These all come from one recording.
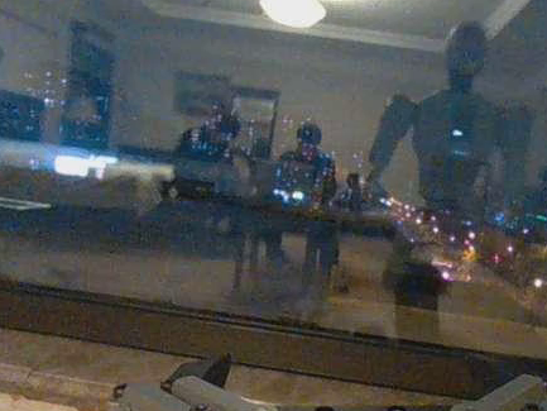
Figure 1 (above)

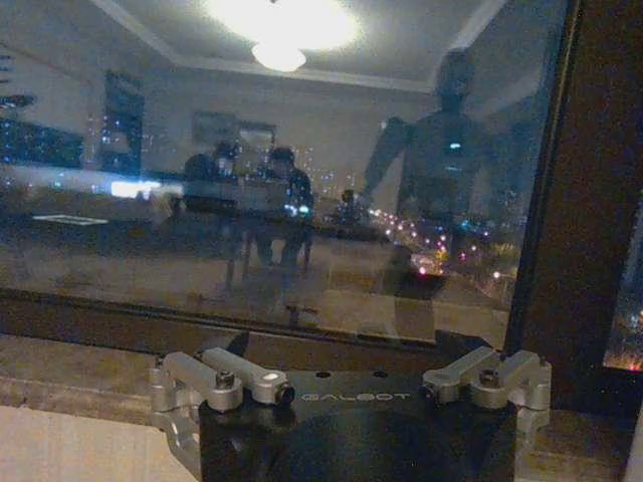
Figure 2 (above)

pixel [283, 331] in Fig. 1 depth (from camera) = 68.5cm.
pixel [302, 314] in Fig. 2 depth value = 79.7cm.
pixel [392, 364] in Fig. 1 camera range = 63.7cm.
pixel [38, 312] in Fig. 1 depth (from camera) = 73.5cm.
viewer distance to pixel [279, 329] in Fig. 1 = 68.7cm.
